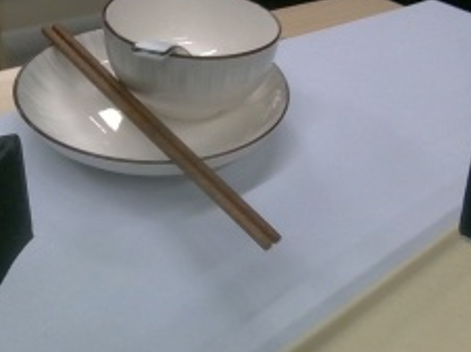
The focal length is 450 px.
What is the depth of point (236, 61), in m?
0.26
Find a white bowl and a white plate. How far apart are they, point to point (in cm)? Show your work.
White bowl: at (192, 38), depth ≈ 33.2 cm
White plate: at (69, 113), depth ≈ 30.6 cm
Gap across the image ≈ 9.9 cm
Depth gap = 33.2 − 30.6 = 2.6 cm
Total distance = √(gap across the image² + depth gap²) = √(9.9² + 2.6²) = 10.2 cm
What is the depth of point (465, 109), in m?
0.36
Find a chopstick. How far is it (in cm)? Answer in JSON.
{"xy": [213, 186], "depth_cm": 21.5}
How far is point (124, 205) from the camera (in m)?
0.25
